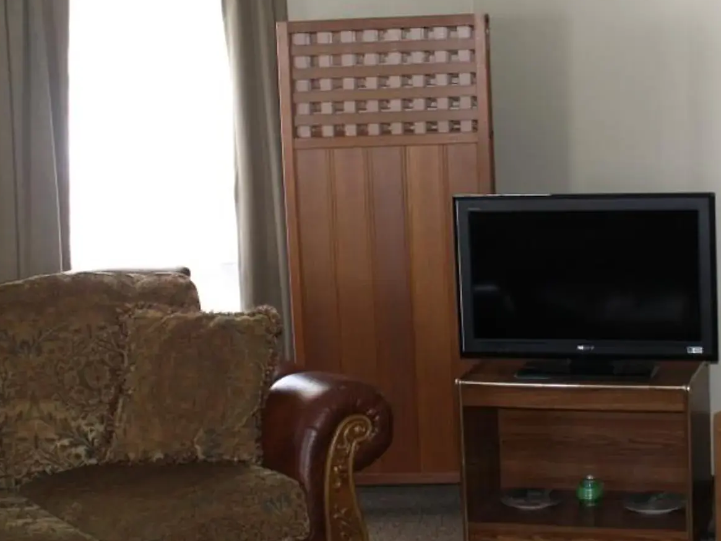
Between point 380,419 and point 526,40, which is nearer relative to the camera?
point 380,419

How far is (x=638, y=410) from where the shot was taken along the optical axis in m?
4.51

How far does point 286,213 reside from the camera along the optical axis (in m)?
5.24

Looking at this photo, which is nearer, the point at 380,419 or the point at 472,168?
the point at 380,419

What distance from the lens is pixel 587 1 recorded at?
5.34m

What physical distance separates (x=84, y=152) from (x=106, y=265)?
40 centimetres

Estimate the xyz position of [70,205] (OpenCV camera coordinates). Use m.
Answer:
(-0.98, -0.22, 5.05)

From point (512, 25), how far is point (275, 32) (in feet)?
3.26

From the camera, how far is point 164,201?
532 centimetres

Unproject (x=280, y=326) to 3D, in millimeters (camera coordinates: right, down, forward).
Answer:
(-240, 169, 4470)

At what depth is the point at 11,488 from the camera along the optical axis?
4.21 m

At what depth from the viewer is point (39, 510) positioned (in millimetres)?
3919

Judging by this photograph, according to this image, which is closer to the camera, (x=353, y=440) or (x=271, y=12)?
(x=353, y=440)

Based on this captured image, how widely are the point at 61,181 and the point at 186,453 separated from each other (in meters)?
1.20

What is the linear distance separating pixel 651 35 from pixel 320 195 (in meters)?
1.30

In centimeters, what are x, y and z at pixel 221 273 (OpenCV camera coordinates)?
(-51, 1, 547)

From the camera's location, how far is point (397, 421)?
5294mm

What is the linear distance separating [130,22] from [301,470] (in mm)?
1907

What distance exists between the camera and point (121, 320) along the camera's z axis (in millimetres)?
4514

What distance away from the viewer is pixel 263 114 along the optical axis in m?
5.35

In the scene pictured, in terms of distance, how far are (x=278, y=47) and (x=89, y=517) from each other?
6.41 feet
